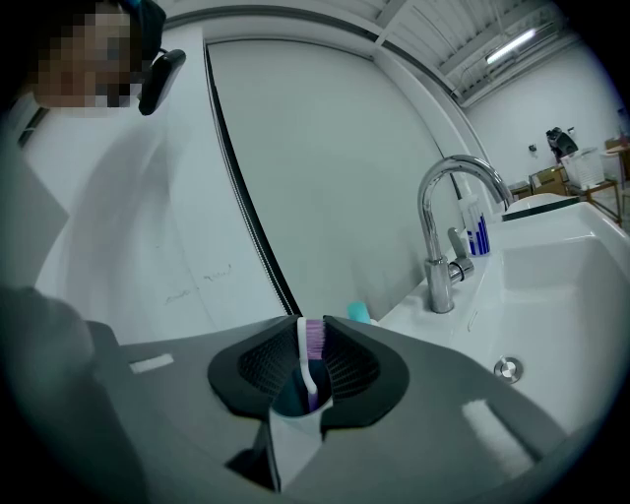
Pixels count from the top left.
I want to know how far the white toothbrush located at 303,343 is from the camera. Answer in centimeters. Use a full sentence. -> The estimated depth of the white toothbrush located at 303,343 from the camera is 9.7 centimeters.
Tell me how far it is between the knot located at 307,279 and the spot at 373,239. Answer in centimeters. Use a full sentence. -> I'd need a view that shows the knot, and this one doesn't.
